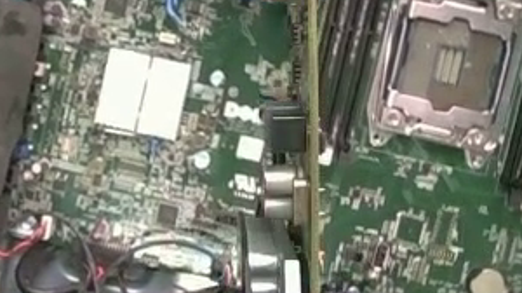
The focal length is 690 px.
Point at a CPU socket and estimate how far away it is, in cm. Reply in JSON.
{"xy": [451, 44], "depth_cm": 37.2}
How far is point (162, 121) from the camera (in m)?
0.365
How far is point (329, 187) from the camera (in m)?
0.377
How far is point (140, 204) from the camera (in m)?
0.375
